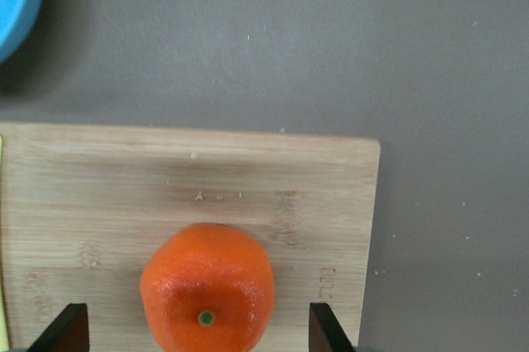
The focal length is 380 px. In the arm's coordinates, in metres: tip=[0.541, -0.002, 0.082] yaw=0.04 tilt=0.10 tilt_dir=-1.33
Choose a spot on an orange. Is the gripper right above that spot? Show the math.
Orange: pixel (208, 279)
Going straight down, the gripper lands at: (201, 290)
Offset right in the picture ≈ 0.003 m
Offset up in the picture ≈ 0.005 m
Picture right, in the arm's axes = (cos(yaw), sin(yaw)) = (cos(0.04), sin(0.04)) = (0.999, 0.040)
Picture up, in the arm's axes = (-sin(yaw), cos(yaw)) = (-0.040, 0.999)
Move = offset right × picture right + offset up × picture up = 0.003 × (0.999, 0.040) + 0.005 × (-0.040, 0.999) = (0.003, 0.005) m
New position = tip + move = (0.541, -0.002) + (0.003, 0.005) = (0.544, 0.003) m
Distance to move = √(0.003² + 0.005²) = 0.006 m
Lined up (within 0.02 m)? 0.006 < 0.02, so yes
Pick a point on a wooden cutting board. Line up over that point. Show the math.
Wooden cutting board: pixel (97, 195)
Going straight down, the gripper lands at: (201, 290)
Offset right in the picture ≈ -0.065 m
Offset up in the picture ≈ 0.036 m
Picture right, in the arm's axes = (cos(yaw), sin(yaw)) = (cos(0.04), sin(0.04)) = (0.999, 0.040)
Picture up, in the arm's axes = (-sin(yaw), cos(yaw)) = (-0.040, 0.999)
Move = offset right × picture right + offset up × picture up = -0.065 × (0.999, 0.040) + 0.036 × (-0.040, 0.999) = (-0.066, 0.033) m
New position = tip + move = (0.541, -0.002) + (-0.066, 0.033) = (0.475, 0.031) m
Distance to move = √((-0.066)² + 0.033²) = 0.074 m
Lined up before the move (within 0.02 m)? 0.074 ≥ 0.02, so no
